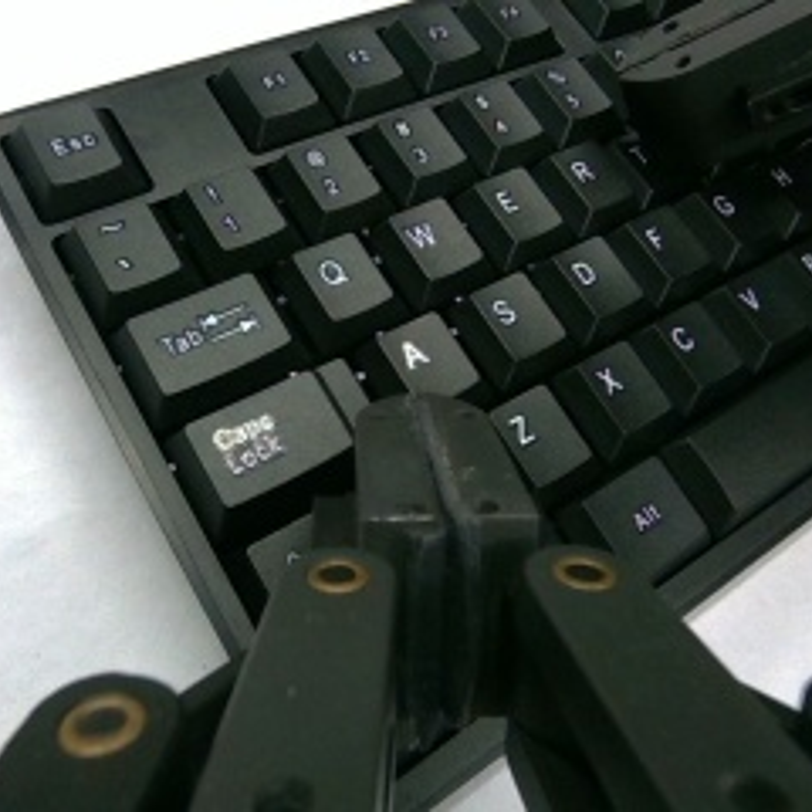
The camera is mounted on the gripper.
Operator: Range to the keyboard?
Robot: roughly 5 in
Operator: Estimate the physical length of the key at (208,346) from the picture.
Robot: roughly 1 in
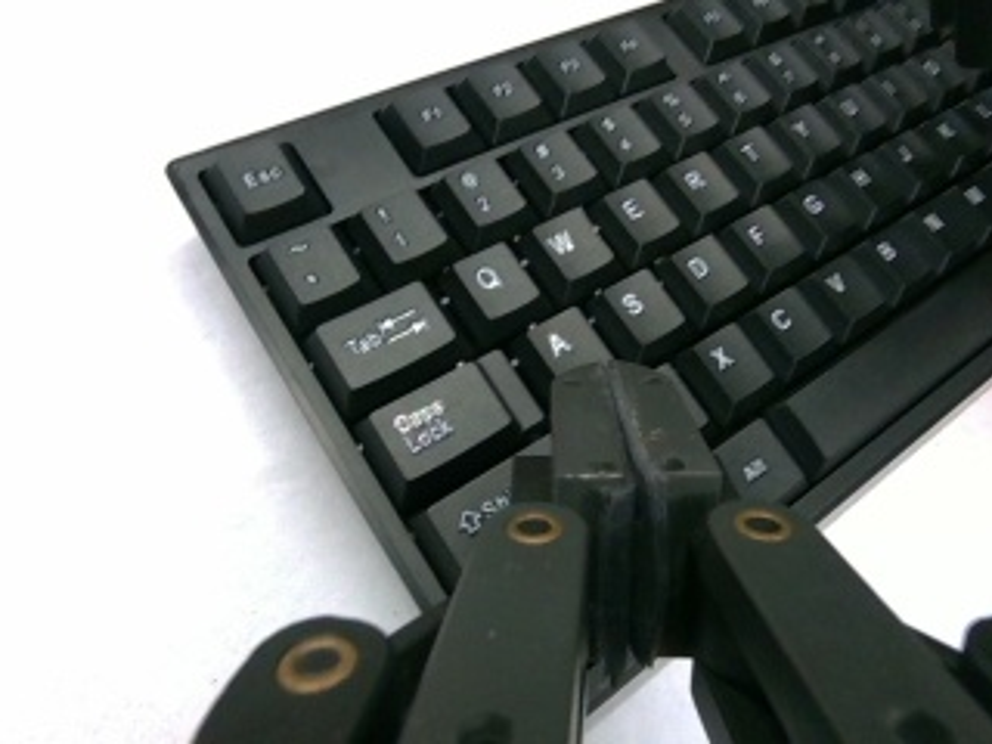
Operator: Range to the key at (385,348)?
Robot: roughly 5 in
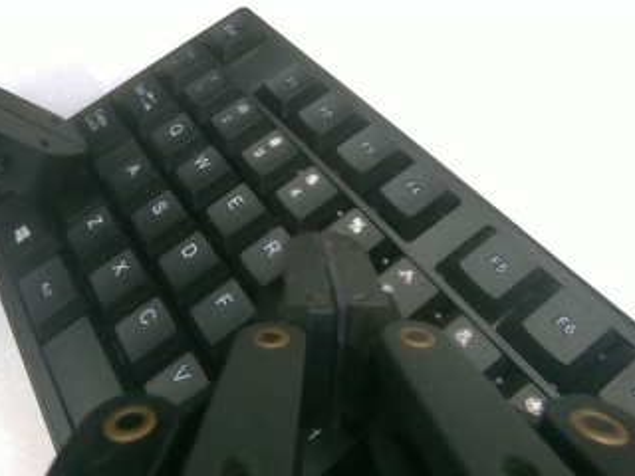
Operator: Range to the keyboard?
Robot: roughly 5 in
